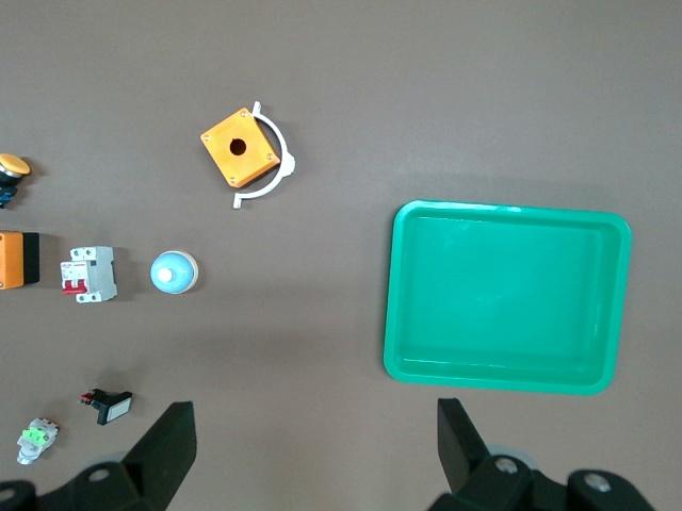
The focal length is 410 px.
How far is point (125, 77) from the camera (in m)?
0.59
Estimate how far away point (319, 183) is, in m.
0.60
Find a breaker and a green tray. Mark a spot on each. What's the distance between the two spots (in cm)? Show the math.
Breaker: pixel (88, 272), depth ≈ 55.5 cm
Green tray: pixel (507, 293), depth ≈ 60.6 cm
Difference across the image ≈ 58.8 cm
Depth difference = 60.6 - 55.5 = 5.1 cm
Distance = sqrt(difference across the image^2 + depth difference^2) = sqrt(58.8^2 + 5.1^2) = 59.0 cm
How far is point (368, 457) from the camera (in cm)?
63.7
